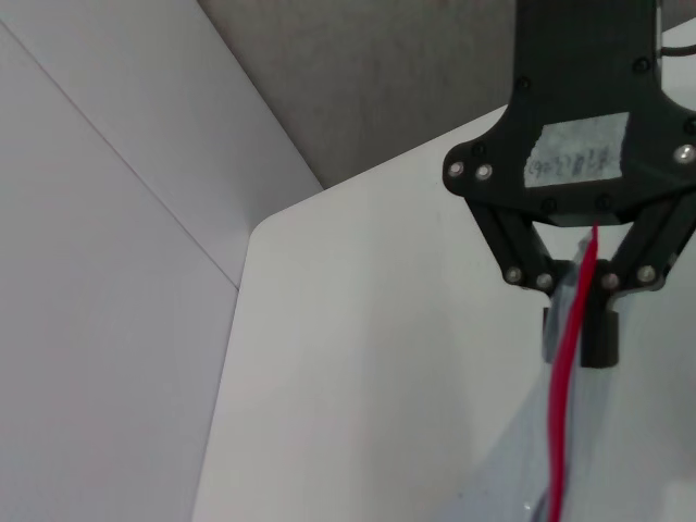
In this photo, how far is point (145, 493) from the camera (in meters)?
0.50

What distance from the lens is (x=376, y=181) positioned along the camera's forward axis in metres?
0.72

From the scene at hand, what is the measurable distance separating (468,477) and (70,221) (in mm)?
359

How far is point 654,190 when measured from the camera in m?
0.18

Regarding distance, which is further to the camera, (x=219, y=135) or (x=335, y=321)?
(x=219, y=135)

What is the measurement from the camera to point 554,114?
0.20 meters

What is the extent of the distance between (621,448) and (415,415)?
0.465 ft

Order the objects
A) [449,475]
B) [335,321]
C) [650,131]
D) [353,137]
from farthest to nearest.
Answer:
1. [353,137]
2. [335,321]
3. [449,475]
4. [650,131]

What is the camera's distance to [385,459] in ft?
1.51

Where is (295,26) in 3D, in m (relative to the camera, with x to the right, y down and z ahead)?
(-0.064, -0.334, 0.937)

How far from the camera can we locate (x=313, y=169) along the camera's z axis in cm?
109.2

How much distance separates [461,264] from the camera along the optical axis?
550 millimetres

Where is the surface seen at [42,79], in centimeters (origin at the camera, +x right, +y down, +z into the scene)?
(-25.4, -15.7, 57.0)

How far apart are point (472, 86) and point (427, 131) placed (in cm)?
9.6

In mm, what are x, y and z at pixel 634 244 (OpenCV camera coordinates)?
(82, -6, 187)

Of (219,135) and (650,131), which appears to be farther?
(219,135)

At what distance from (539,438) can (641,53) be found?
0.27 metres

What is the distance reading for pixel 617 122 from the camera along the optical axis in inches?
7.47

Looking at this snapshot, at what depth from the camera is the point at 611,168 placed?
0.19 meters

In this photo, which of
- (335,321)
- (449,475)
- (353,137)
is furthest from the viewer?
(353,137)

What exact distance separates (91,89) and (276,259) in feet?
0.81

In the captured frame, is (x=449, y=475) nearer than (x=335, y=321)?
Yes

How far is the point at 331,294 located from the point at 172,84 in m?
0.34
